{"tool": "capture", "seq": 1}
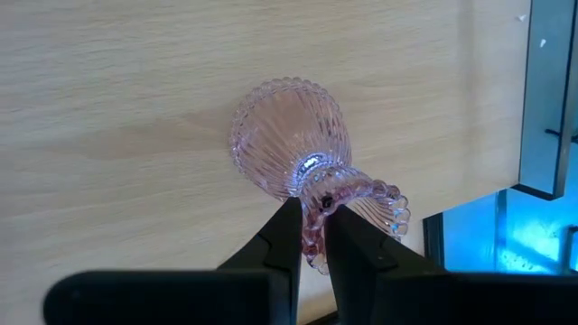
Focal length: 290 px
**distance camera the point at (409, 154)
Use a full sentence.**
The distance from the camera to the point at (409, 154) comes out to 8.6 inches.

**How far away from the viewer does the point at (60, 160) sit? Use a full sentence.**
Seen from the camera, the point at (60, 160) lies at a depth of 5.9 inches.

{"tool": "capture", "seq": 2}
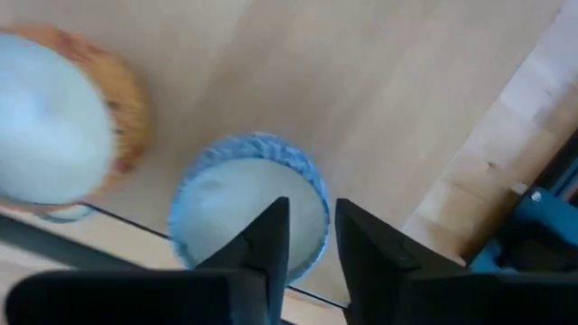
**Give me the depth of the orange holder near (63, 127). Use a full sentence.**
The depth of the orange holder near (63, 127) is 3.8 inches.

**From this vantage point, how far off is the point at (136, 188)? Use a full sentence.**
The camera sees the point at (136, 188) at a depth of 5.3 inches.

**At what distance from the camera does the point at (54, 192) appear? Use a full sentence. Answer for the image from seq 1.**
The distance between the lens and the point at (54, 192) is 6.0 inches.

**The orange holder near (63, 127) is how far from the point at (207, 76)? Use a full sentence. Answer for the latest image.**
The estimated distance from the orange holder near (63, 127) to the point at (207, 76) is 2.1 inches.

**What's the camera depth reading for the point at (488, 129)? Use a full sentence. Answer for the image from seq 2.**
The point at (488, 129) has a depth from the camera of 11.8 inches.

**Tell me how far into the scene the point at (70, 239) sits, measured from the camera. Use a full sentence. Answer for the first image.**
The distance from the camera to the point at (70, 239) comes out to 6.3 inches.

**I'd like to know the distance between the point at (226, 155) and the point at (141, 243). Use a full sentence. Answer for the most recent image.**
Measured point to point, the point at (226, 155) and the point at (141, 243) are 2.8 inches apart.

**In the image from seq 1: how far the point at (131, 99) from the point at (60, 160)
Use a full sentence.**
The point at (131, 99) and the point at (60, 160) sit about 1.9 inches from each other.

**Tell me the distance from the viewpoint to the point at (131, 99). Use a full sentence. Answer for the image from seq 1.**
The point at (131, 99) lies at roughly 6.0 inches from the camera.

